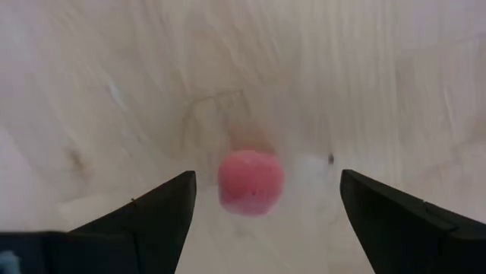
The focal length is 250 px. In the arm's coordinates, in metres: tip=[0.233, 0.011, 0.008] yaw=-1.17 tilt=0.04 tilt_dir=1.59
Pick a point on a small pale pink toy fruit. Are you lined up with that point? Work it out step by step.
Small pale pink toy fruit: at (250, 181)
Going straight down, the gripper lands at: (267, 174)
Gap right in the image ~ -0.007 m
Gap up in the image ~ -0.002 m
Image right, in the arm's axes = (cos(yaw), sin(yaw)) = (cos(-1.17), sin(-1.17)) = (0.390, -0.921)
Image up, in the arm's axes = (-sin(yaw), cos(yaw)) = (0.921, 0.390)
Move = gap right * image right + gap up * image up = -0.007 * (0.390, -0.921) + (-0.002) * (0.921, 0.390) = (-0.005, 0.006) m
Target = tip + move = (0.233, 0.011) + (-0.005, 0.006) = (0.228, 0.017) m
Distance to move = sqrt((-0.005)**2 + 0.006**2) = 0.008 m
Lined up (within 0.02 m)? 0.008 < 0.02, so yes
